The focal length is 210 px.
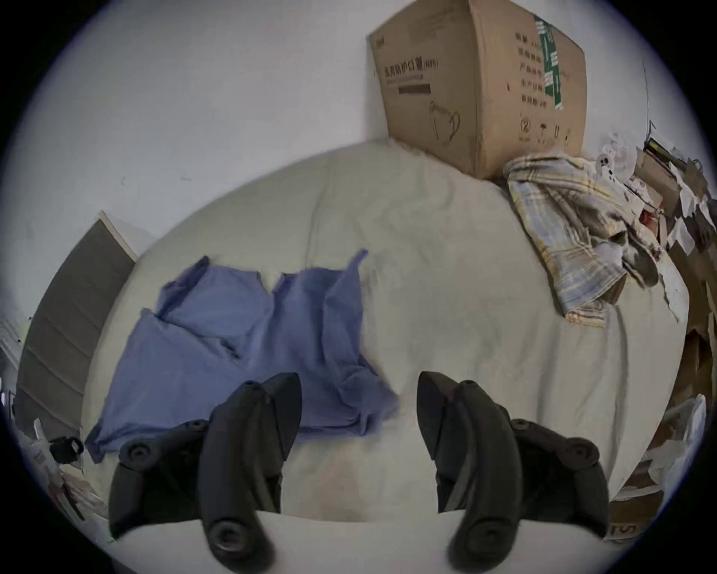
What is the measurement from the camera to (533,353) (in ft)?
0.524

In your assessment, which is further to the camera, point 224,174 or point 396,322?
point 224,174

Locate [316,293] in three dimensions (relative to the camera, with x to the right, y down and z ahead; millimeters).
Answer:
(-52, 8, 257)

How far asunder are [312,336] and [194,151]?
968 millimetres

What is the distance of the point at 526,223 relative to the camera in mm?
262

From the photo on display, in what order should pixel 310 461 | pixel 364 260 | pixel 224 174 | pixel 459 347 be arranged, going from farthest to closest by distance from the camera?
pixel 224 174
pixel 364 260
pixel 459 347
pixel 310 461

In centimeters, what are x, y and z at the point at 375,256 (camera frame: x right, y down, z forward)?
(2.4, -4.3, 29.3)

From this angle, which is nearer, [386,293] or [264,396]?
[264,396]

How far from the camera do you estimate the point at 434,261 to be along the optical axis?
266 mm

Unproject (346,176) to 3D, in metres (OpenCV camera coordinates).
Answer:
(-0.031, -0.290, 0.508)

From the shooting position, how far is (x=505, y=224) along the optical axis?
283 mm

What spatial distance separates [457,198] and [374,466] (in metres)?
0.420

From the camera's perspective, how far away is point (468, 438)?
0.055m

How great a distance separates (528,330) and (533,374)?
49 mm

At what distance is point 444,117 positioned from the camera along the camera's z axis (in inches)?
15.73

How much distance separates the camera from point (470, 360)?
0.179 metres

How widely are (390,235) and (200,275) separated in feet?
1.235

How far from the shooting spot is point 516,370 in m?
0.157

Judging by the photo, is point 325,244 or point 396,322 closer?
point 396,322

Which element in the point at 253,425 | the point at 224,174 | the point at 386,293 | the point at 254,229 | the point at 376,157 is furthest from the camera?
the point at 224,174

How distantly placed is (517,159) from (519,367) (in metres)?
0.421

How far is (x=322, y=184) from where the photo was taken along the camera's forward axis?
510 millimetres

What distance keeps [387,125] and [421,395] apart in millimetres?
1014
